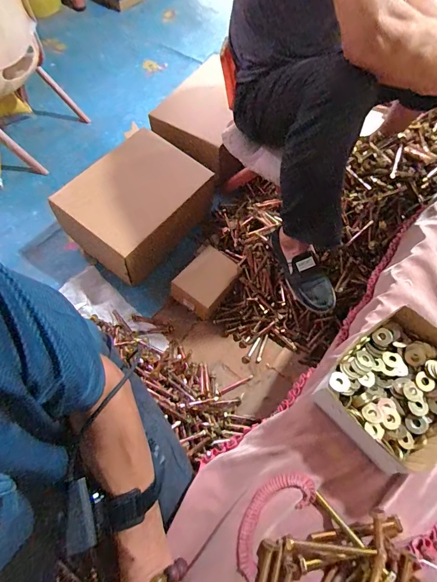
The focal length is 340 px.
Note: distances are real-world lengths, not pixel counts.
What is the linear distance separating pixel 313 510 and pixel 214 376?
1.783 ft

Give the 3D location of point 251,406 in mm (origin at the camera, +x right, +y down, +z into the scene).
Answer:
(91, 318, 927)

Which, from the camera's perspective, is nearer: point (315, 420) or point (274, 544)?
point (274, 544)

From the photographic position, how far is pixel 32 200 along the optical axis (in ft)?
3.974

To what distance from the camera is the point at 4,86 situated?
102.3 centimetres

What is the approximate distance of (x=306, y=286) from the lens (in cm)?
90.2

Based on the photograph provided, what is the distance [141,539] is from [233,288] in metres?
0.732

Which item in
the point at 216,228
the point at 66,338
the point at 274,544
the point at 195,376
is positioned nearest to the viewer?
the point at 66,338

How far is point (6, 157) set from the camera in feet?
3.963

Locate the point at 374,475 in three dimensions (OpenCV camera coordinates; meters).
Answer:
(0.195, 0.230, 0.420)

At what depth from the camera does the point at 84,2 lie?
172.7 cm

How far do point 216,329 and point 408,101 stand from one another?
89.7 cm

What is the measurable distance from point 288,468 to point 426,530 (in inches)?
6.58

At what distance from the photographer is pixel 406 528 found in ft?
1.298

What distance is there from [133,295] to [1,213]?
58.2 cm

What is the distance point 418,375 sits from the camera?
0.445 m

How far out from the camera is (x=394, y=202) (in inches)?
34.33

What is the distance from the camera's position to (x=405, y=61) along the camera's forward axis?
1.655ft

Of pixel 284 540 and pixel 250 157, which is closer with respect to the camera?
pixel 284 540

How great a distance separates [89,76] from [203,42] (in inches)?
23.13

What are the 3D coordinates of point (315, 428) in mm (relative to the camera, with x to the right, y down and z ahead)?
(129, 184, 448)

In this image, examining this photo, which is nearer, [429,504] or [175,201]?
[429,504]

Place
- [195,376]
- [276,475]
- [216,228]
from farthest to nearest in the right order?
[216,228] → [195,376] → [276,475]
